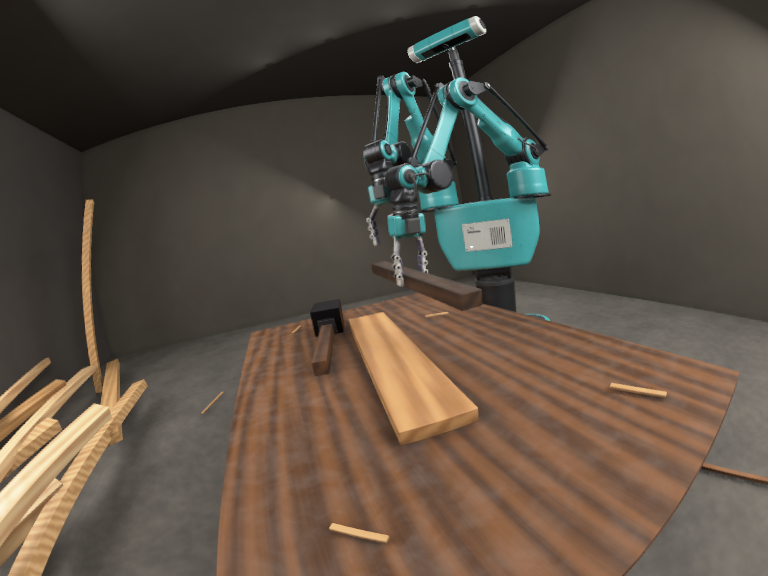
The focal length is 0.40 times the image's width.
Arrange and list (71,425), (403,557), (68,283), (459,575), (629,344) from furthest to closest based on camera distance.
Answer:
1. (68,283)
2. (71,425)
3. (629,344)
4. (403,557)
5. (459,575)

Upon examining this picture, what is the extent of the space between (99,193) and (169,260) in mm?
1254

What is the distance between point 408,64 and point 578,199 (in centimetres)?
211.8

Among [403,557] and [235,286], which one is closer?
[403,557]

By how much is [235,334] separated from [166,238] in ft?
4.218

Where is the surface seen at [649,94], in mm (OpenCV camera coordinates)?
(1848, -1347, 1288)

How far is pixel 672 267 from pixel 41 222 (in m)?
5.143

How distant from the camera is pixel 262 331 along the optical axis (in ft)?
3.997

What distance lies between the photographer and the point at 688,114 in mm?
1075

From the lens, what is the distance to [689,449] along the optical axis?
0.736 ft

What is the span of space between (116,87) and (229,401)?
2.685 meters

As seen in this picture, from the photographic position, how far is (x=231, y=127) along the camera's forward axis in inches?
109.74

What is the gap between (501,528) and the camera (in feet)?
0.799

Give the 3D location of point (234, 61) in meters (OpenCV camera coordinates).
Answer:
(-1.262, -1.912, 1.918)

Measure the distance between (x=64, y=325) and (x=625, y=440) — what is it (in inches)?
141.80

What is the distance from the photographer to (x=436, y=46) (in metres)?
1.018

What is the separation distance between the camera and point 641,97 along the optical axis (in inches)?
53.47

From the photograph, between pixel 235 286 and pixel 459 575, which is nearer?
pixel 459 575

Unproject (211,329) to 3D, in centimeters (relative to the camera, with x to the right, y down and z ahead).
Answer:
(-186.2, 44.8, 298.0)

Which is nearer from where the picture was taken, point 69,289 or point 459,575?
point 459,575

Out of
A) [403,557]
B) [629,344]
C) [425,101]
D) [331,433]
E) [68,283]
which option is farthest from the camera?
[425,101]

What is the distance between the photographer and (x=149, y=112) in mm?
2144

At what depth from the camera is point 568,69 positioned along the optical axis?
1.828m
